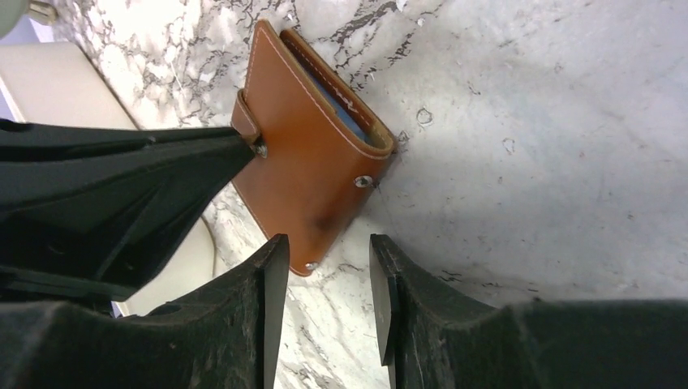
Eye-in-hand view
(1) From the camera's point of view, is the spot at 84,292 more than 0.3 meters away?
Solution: No.
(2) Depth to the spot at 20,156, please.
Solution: I'd estimate 11.6 centimeters.
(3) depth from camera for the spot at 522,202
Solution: That's 10.2 centimeters.
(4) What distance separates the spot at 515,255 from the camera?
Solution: 11.0 centimeters.
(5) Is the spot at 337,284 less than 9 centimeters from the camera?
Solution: No.
